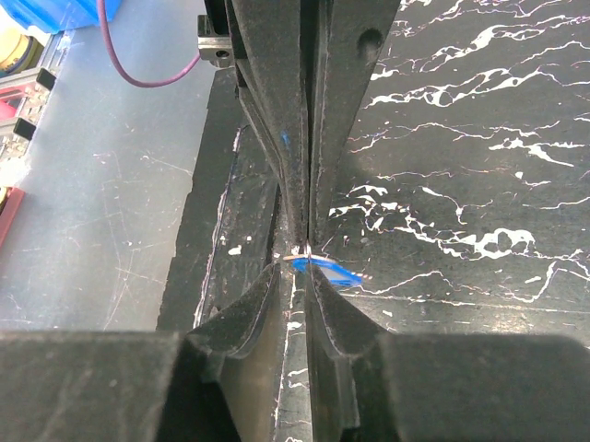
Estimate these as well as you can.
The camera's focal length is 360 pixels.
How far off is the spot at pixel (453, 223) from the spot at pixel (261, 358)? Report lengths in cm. 28.4
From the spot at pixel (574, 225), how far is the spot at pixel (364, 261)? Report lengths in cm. 16.7
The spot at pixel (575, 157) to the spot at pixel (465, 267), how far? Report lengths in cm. 12.9
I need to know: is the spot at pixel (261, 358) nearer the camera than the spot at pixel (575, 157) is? yes
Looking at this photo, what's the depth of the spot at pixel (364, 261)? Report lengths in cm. 33.2
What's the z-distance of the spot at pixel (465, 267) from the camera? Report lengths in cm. 29.9
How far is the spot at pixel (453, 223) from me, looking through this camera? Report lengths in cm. 31.4
